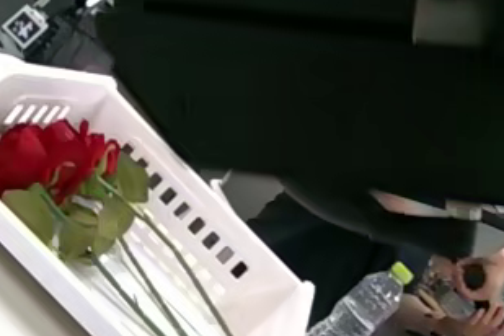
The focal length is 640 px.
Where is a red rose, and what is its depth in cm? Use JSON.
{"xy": [20, 155], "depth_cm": 56.4}
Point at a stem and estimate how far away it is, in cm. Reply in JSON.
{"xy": [162, 304], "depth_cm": 68.1}
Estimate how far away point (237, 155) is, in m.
0.09
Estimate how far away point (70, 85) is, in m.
0.68
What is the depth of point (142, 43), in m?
0.09
